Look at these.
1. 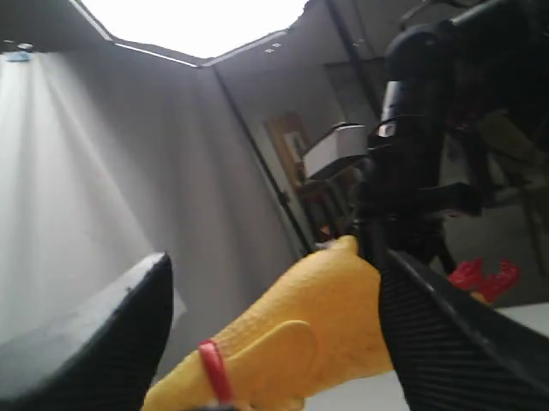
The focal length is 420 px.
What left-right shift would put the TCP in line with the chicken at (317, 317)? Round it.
The left/right displacement of the chicken at (317, 317) relative to the tool tip is 2 centimetres right.
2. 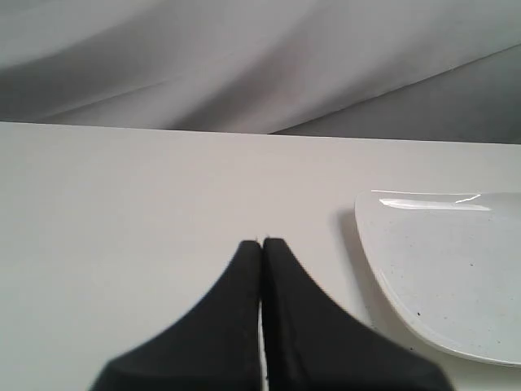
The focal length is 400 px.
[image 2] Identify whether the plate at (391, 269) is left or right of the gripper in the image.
With the gripper as reference, the plate at (391, 269) sits to the right.
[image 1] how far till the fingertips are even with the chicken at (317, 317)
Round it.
The approach depth from the fingertips to the chicken at (317, 317) is about 9 centimetres.
